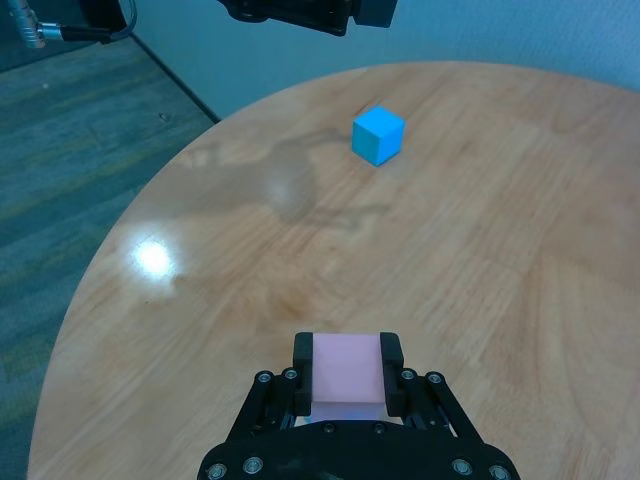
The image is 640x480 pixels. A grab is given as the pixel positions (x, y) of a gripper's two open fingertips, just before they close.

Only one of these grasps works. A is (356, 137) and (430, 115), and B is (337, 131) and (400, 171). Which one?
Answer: B

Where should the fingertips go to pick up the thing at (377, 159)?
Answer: [[334, 156], [414, 133]]

